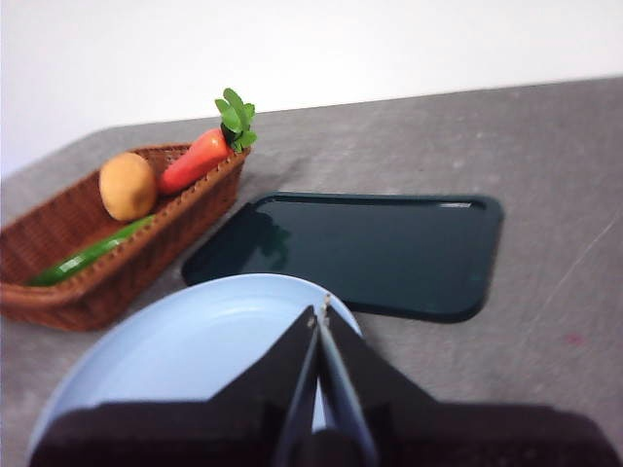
Check the distance from my fingertips to the blue plate at column 204, row 350.

22.0 cm

